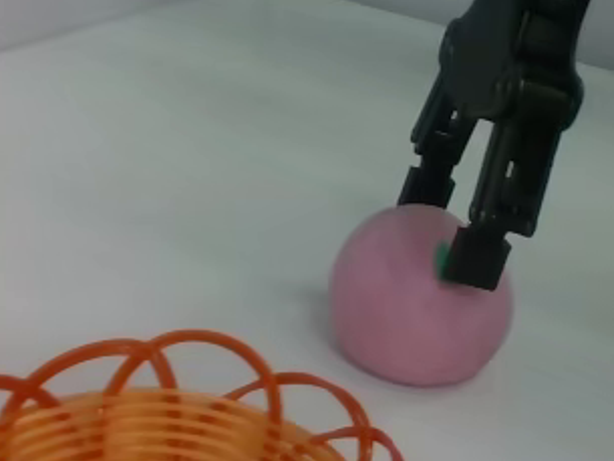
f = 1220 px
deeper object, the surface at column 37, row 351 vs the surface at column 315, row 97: surface at column 315, row 97
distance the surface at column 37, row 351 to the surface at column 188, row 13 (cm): 41.6
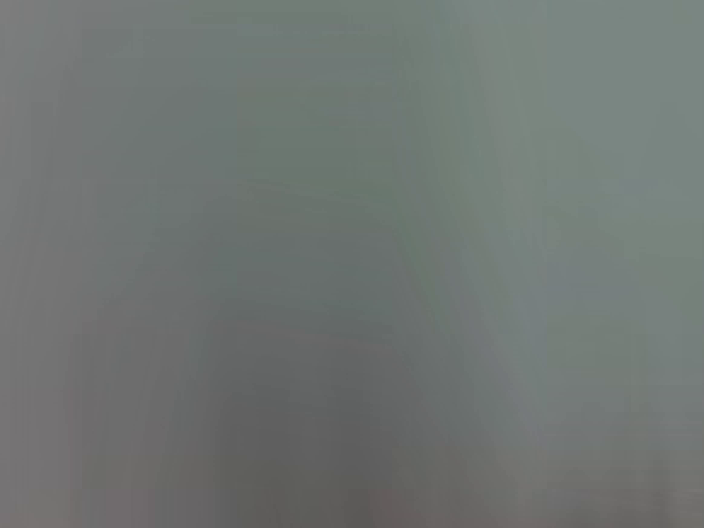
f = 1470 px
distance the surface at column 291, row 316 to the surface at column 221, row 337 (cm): 1.7
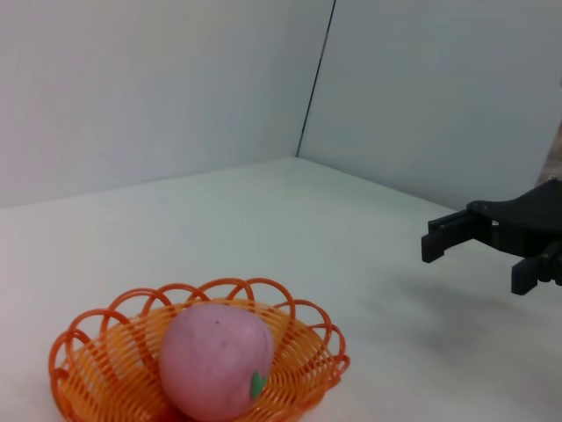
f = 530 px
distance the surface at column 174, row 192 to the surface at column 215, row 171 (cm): 12.3
